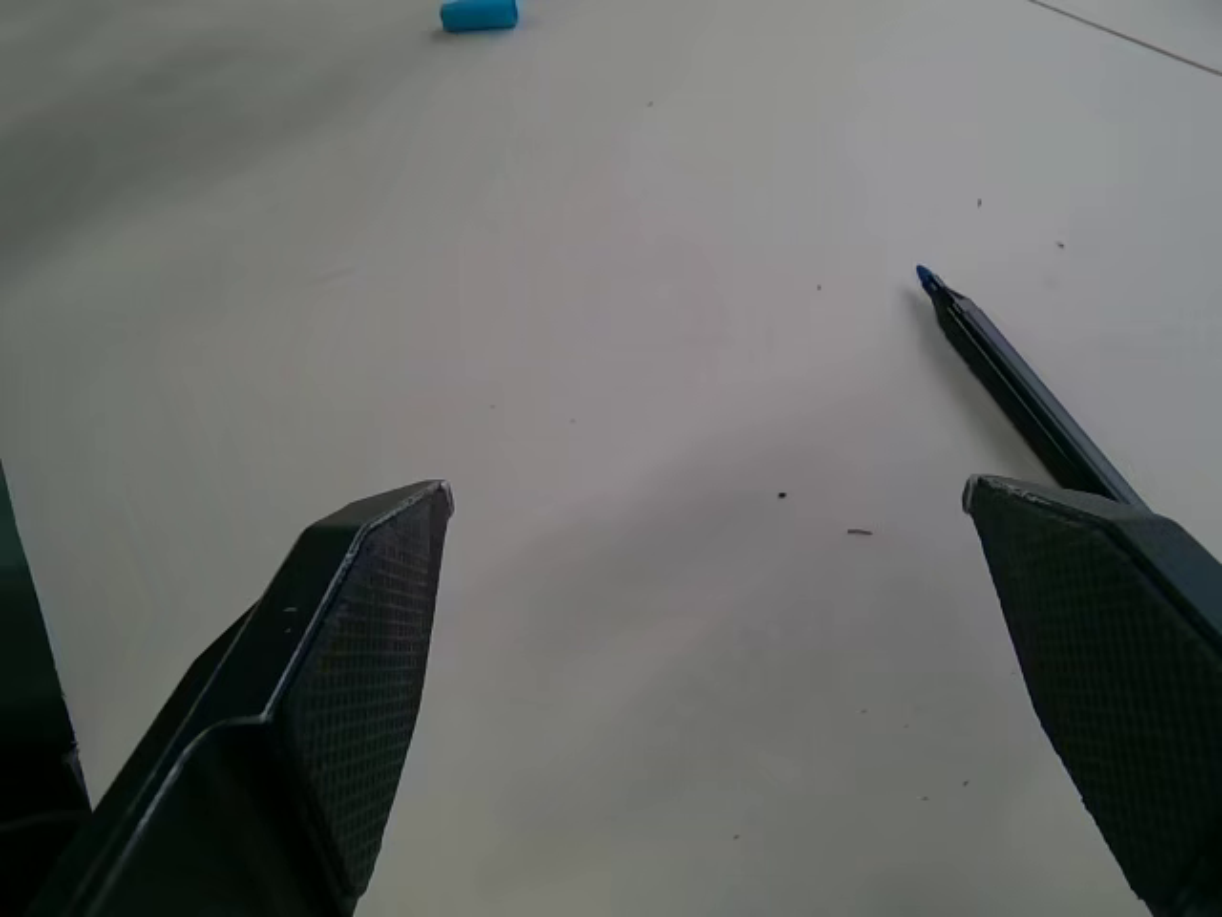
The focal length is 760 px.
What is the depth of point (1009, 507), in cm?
9.2
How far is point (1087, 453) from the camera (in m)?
0.171
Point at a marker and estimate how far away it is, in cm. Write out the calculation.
Position in the image: (1024, 398)
Edge pixels: (1003, 409), (1040, 378)
Apparent span = √((1040 - 1003)² + (409 - 378)²) = 48 px
Physical span ≈ 1.2 cm
Depth = focal length · physical span / apparent span = 760 · 1.2 / 48 = 19.0 cm
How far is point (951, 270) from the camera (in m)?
0.212
